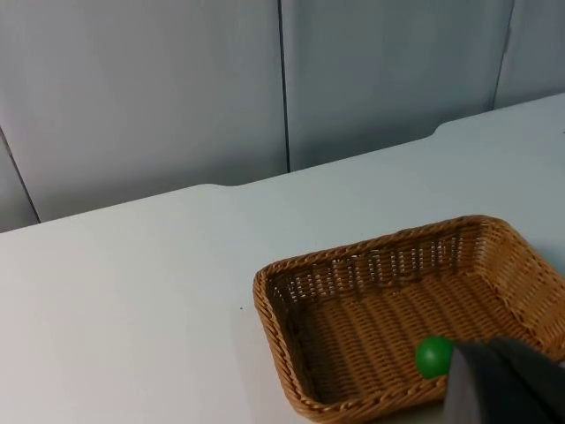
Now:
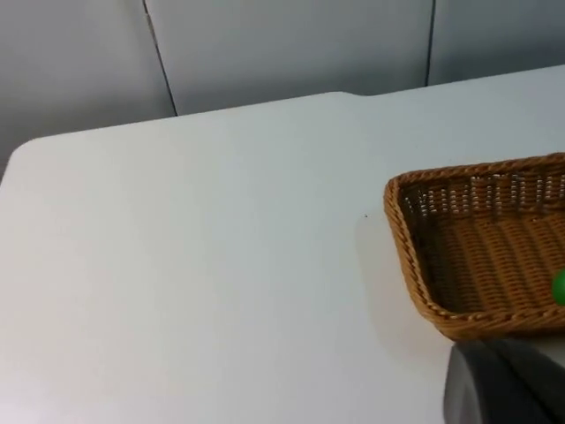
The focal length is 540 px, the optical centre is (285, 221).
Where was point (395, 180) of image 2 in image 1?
[262, 272]
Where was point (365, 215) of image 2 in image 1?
[240, 308]
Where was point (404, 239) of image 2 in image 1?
[275, 333]
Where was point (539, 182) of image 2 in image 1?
[393, 258]
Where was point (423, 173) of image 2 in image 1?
[288, 262]
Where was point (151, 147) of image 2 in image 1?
[10, 261]
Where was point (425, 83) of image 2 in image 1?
[288, 169]
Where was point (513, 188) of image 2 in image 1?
[370, 266]
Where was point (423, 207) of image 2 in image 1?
[292, 293]
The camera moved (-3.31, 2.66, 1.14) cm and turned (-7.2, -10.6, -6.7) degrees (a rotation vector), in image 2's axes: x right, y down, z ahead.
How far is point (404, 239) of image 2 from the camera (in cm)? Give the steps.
Same point in image 1: (275, 333)
Lens distortion: small
Without the rotation = (275, 333) rotated by (7.2, 10.6, 6.7) degrees = (366, 268)
Disparity in x = 366 - 404 = -38 px
Pixels from centre = 366 - 285 = 81 px
Depth = (focal length * move right - pixels from centre * move ahead) / disparity = (540 * (-3.31) - 81 * 1.14) / (-38) = (-1787.4 - 92.34) / (-38) = -1879.74 / (-38) = 49.5 cm
